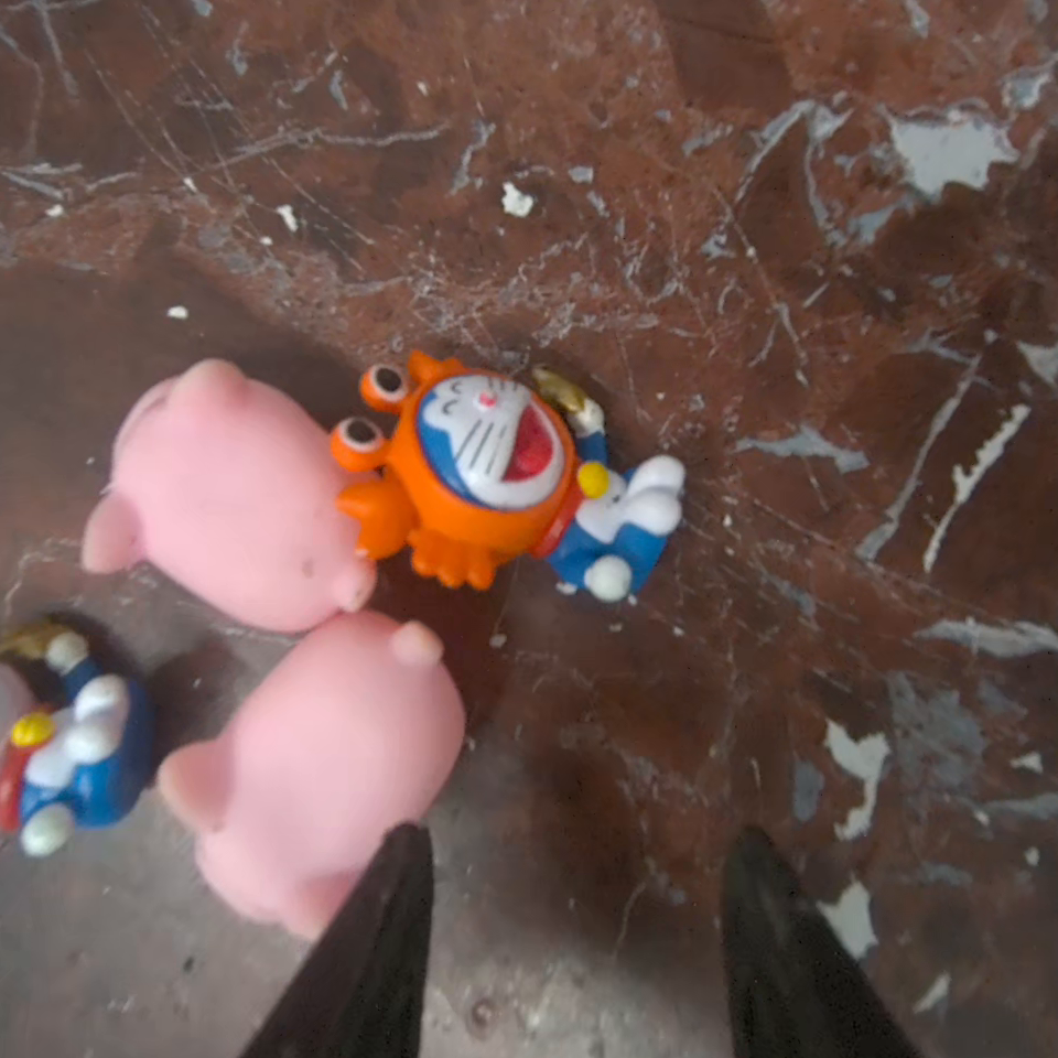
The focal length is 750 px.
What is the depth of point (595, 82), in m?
0.14
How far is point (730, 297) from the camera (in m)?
0.13
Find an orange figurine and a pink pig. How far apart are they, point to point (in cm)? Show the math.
Orange figurine: pixel (496, 482), depth ≈ 10.4 cm
Pink pig: pixel (326, 763), depth ≈ 10.4 cm
Offset across the image ≈ 4.4 cm
Depth offset = 10.4 − 10.4 = 0.0 cm
Distance = √(offset across the image² + depth offset²) = √(4.4² + 0.0²) = 4.4 cm
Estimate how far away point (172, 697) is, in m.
0.13
